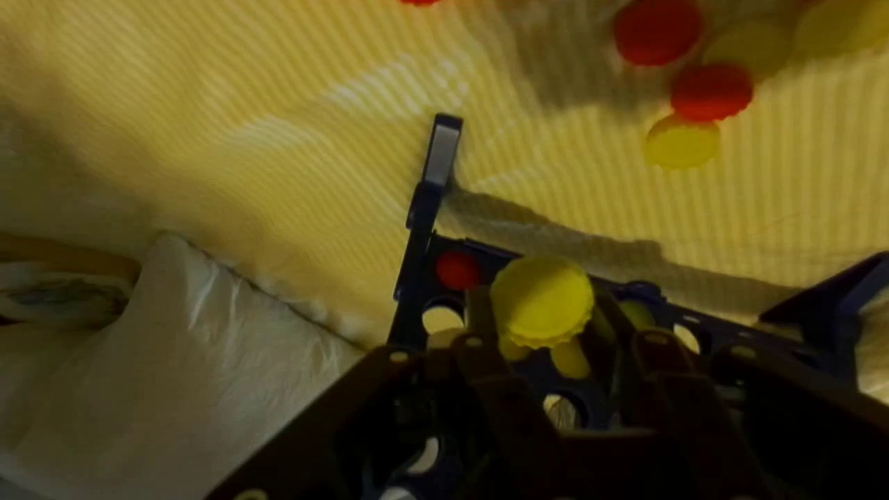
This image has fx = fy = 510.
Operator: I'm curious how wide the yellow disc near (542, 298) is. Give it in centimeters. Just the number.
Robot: 3.0
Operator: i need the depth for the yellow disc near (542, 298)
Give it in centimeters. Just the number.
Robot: 14.7
